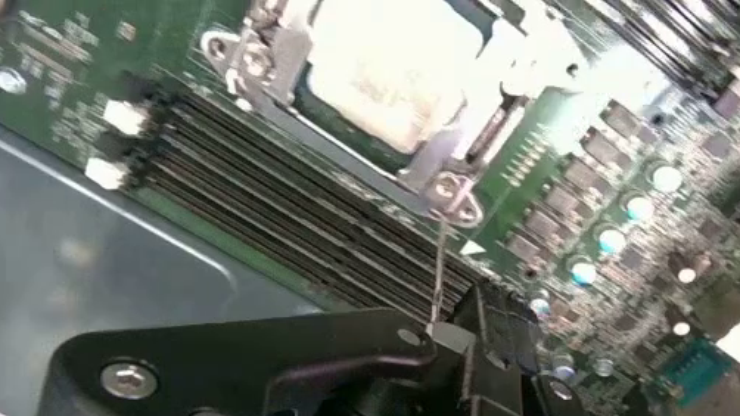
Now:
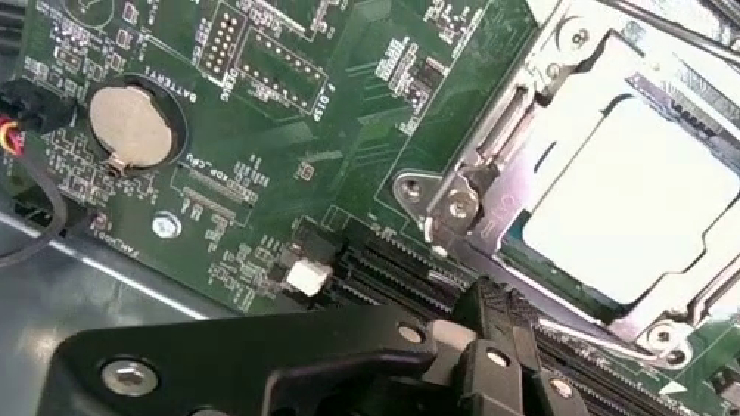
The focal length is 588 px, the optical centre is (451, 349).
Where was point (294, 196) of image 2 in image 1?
[120, 55]
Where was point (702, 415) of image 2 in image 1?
[503, 277]
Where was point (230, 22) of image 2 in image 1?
out of view
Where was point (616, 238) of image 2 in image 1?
[388, 88]
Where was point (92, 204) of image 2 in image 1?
out of view
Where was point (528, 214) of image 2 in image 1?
[310, 65]
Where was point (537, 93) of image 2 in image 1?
out of view
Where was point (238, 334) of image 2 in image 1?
on the gripper
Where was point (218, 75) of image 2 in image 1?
out of view
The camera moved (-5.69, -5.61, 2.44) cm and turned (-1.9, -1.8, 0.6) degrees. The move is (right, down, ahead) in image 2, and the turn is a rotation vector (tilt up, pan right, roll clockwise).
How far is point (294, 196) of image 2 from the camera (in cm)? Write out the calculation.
Match in image 1: (120, 55)
Lens distortion: small
Corrected for the turn = (120, 55) rotated by (1.9, 1.8, -0.6) degrees = (135, 39)
Disparity in x = 135 - 294 = -159 px
Pixels from centre = 135 - 451 = -316 px
Depth = (focal length * move right - pixels from centre * move ahead) / disparity = (588 * (-5.69) - (-316) * 2.44) / (-159) = (-3345.72 - (-771.04)) / (-159) = -2574.68 / (-159) = 16.2 cm
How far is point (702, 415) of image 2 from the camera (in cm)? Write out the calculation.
Match in image 1: (503, 277)
Lens distortion: small
Corrected for the turn = (503, 277) rotated by (1.9, 1.8, -0.6) degrees = (521, 256)
Disparity in x = 521 - 702 = -181 px
Pixels from centre = 521 - 451 = 70 px
Depth = (focal length * move right - pixels from centre * move ahead) / disparity = (588 * (-5.69) - 70 * 2.44) / (-181) = (-3345.72 - 170.8) / (-181) = -3516.52 / (-181) = 19.4 cm
